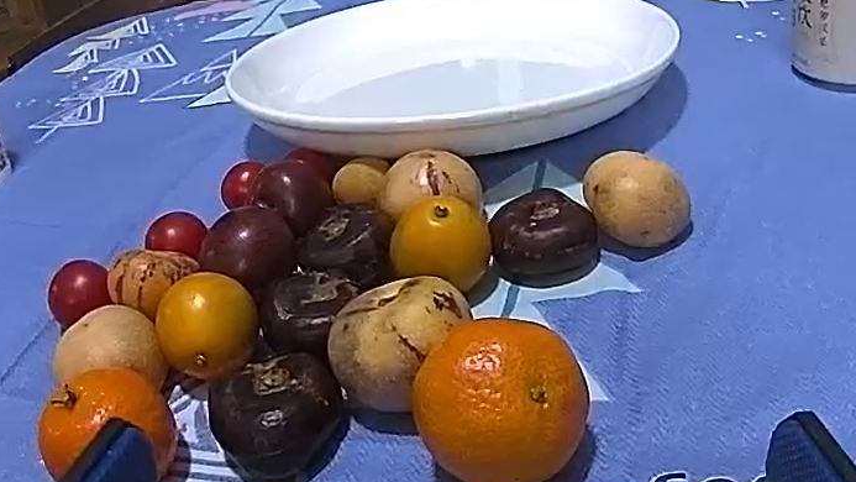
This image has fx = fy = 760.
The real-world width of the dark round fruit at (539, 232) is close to 1.6 inches.
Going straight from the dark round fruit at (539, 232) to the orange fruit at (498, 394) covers 4.2 inches.
